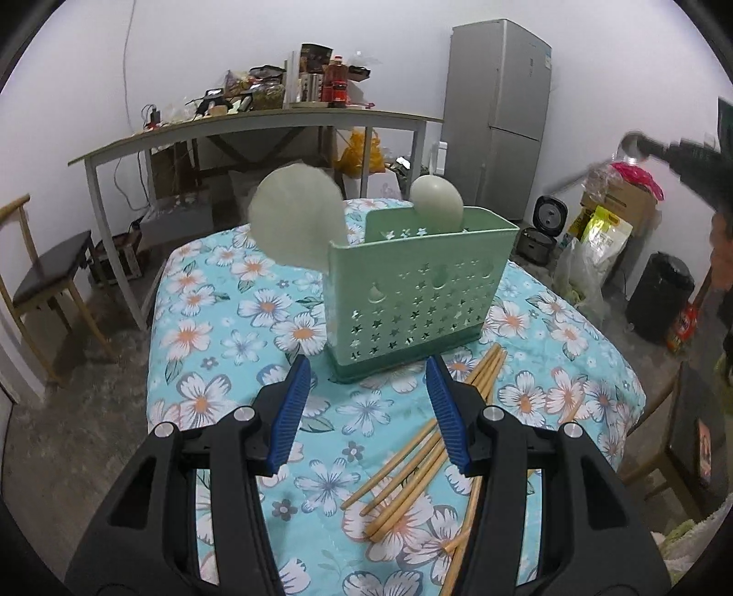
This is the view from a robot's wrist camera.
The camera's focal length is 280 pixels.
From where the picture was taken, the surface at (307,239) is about 0.190 m away.
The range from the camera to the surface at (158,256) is 1.292 m.
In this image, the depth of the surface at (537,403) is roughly 0.241 m.
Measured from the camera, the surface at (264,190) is 0.155 m away.
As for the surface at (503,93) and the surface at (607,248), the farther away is the surface at (503,93).
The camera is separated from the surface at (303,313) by 0.330 m.
